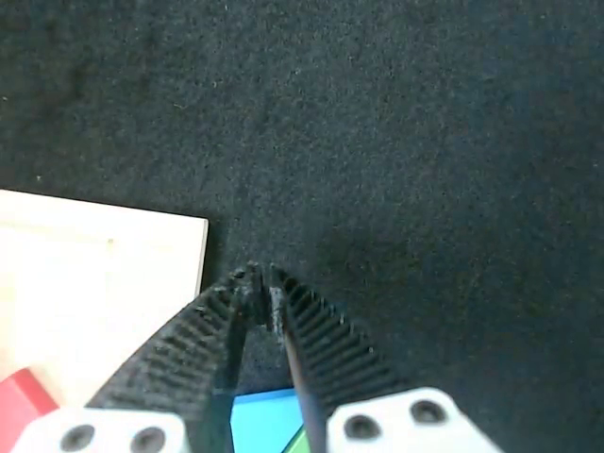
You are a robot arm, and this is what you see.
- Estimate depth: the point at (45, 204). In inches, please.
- 6.1 inches
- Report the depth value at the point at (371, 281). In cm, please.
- 15.7 centimeters
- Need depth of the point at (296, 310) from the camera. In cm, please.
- 11.1 centimeters
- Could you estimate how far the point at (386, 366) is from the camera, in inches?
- 3.6 inches
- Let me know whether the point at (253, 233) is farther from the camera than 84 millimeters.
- yes
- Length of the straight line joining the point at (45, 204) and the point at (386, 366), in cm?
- 13.1 centimeters
